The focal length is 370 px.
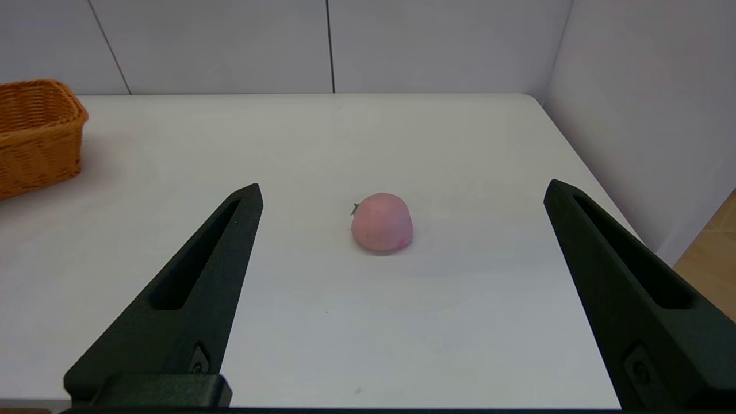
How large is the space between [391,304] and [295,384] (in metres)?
0.101

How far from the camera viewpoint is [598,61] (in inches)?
20.39

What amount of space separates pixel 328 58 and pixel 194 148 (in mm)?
274

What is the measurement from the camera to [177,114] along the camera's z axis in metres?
0.643

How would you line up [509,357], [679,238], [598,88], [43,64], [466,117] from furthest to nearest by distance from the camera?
[43,64] > [466,117] > [598,88] > [679,238] > [509,357]

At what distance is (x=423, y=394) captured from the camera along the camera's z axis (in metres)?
0.262

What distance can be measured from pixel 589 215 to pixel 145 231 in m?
0.430

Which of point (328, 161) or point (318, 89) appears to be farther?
point (318, 89)

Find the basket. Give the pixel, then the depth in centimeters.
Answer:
[35,134], 41.9 centimeters

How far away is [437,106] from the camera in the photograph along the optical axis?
2.114 feet

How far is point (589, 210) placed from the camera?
0.104 meters

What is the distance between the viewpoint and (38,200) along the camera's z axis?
0.453m

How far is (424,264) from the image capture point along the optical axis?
0.357 metres

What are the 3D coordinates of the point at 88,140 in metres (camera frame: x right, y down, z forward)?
(-0.438, -0.107, 0.575)

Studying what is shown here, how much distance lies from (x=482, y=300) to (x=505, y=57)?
0.483 metres

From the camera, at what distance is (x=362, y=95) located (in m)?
0.682

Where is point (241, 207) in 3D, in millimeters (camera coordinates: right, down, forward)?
(-37, 0, 107)

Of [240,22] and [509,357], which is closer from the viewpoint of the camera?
[509,357]
